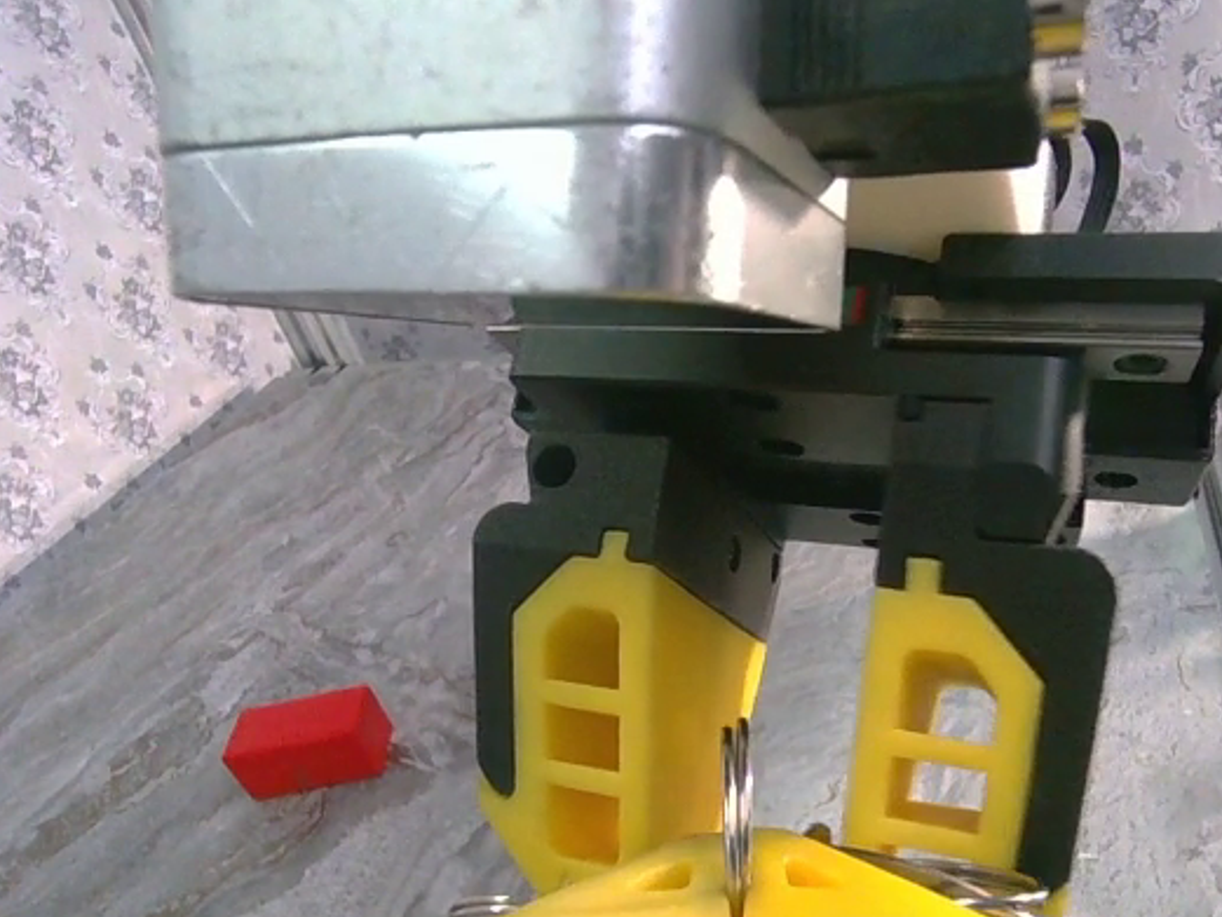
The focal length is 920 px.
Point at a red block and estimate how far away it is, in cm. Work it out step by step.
Location: (322, 739)
Edges: (299, 701), (316, 788)
Size in pixels = √((316 − 299)² + (788 − 701)²) = 89 px
Real size ≈ 3.9 cm
Depth = focal length × real size ÷ size in pixels = 920 × 3.9 ÷ 89 = 40.3 cm
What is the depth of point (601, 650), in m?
0.120
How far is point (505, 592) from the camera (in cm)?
11.9
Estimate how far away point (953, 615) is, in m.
0.101
